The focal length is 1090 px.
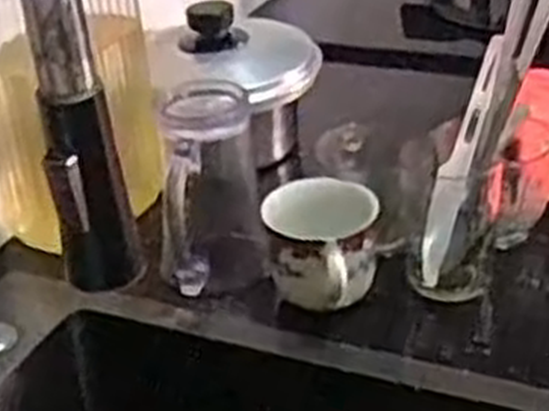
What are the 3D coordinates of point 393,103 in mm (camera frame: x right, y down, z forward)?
(113, -97, 1046)

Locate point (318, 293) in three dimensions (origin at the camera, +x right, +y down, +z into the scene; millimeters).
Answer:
(27, 56, 693)

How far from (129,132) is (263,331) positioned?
0.658 feet

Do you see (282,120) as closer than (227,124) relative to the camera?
No

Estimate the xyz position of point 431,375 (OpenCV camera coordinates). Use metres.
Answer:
(0.091, 0.099, 0.646)

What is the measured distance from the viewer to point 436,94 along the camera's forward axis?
103.7 centimetres

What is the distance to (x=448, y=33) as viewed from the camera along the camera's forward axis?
3.839 feet

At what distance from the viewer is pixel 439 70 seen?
106.3 cm

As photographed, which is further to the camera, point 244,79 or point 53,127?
point 244,79

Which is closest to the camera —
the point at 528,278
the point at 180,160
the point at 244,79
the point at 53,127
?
the point at 53,127

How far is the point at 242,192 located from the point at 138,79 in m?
0.119

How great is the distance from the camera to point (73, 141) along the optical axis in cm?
44.1

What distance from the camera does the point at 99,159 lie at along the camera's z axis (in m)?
0.451

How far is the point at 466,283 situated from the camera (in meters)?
0.715

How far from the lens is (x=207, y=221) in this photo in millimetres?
755

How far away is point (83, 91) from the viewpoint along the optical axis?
0.429m

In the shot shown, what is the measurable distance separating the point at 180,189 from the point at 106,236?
234 mm

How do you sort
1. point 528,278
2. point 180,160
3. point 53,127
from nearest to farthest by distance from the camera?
point 53,127 < point 180,160 < point 528,278

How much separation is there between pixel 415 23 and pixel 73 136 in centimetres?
79.9

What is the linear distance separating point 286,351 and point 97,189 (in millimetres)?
255

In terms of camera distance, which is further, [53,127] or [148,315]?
[148,315]

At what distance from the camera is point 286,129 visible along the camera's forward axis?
895mm

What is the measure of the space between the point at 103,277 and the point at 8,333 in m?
0.274
